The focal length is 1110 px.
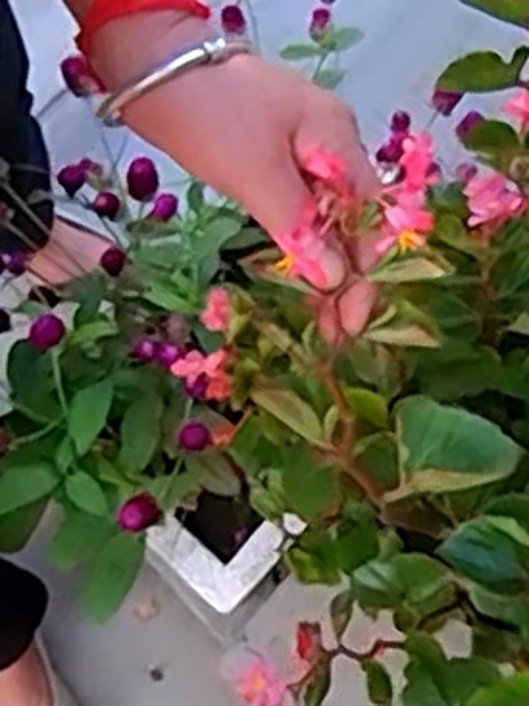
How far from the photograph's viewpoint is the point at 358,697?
90.7 cm

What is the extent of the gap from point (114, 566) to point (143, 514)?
0.281ft

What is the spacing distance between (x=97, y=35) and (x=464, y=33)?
1.00 meters

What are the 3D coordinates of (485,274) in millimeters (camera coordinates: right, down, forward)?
(107, -38, 529)

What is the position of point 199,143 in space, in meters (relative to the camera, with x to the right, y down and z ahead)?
(-0.024, -0.077, 0.402)

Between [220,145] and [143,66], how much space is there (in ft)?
0.14

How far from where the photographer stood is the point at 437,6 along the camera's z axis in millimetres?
1347

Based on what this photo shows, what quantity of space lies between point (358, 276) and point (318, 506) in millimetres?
238

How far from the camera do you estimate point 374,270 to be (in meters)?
0.41

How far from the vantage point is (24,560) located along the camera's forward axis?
1.13m

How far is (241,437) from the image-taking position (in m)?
0.62

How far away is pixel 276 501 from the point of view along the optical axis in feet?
2.04

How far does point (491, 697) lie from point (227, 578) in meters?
0.51

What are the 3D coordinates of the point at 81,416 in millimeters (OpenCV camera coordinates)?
(-122, 41, 768)

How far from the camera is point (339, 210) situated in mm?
395

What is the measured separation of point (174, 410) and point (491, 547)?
339mm

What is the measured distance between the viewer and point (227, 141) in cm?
39.8

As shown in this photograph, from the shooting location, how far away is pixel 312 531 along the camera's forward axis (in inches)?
23.92
